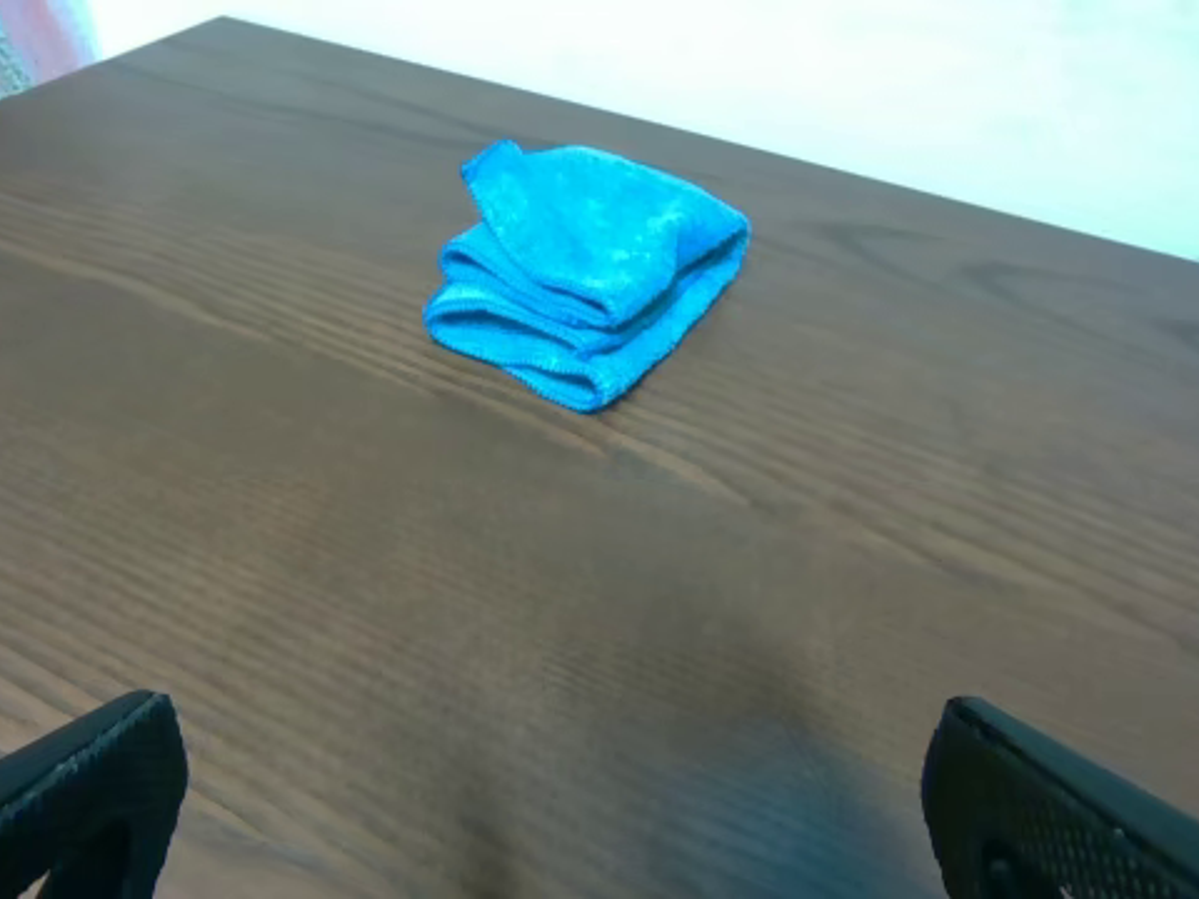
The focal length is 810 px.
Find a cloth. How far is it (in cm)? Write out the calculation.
Location: (595, 263)
Edges: (475, 227), (692, 323)
Size in the image = √((692 − 475)² + (323 − 227)²) = 237 px
True size ≈ 11.4 cm
Depth = focal length × true size / size in the image = 810 × 11.4 / 237 = 39.0 cm
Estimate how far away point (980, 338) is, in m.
0.428
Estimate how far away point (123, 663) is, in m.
0.249
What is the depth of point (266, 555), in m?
0.284
